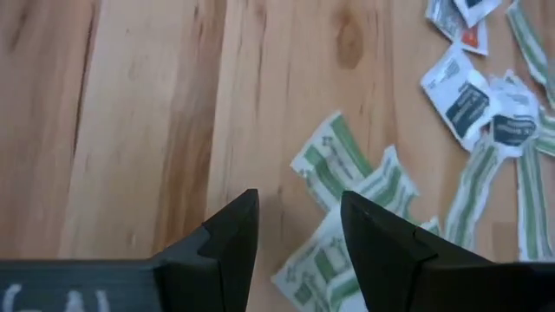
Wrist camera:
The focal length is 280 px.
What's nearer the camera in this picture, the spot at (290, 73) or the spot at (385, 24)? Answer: the spot at (290, 73)
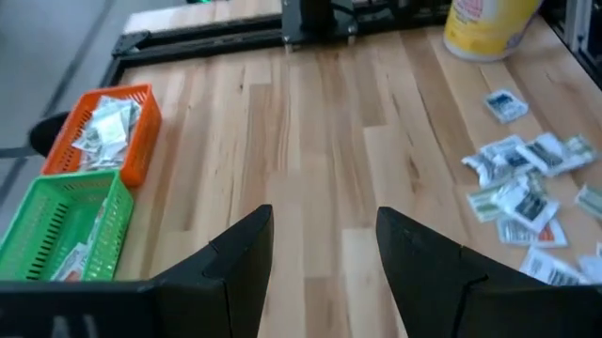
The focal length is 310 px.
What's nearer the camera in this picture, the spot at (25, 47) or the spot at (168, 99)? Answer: the spot at (168, 99)
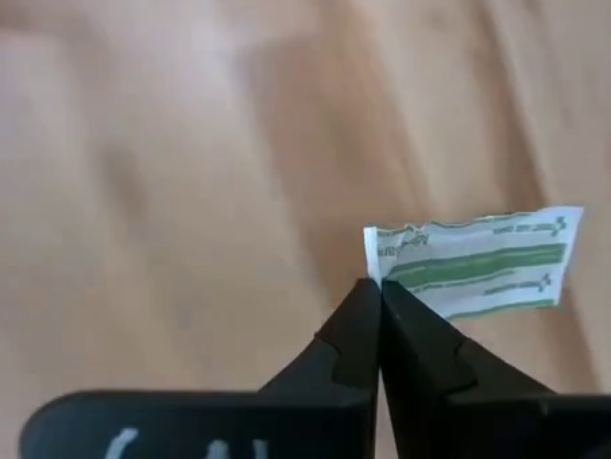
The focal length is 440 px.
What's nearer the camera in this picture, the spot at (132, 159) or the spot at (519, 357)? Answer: the spot at (132, 159)
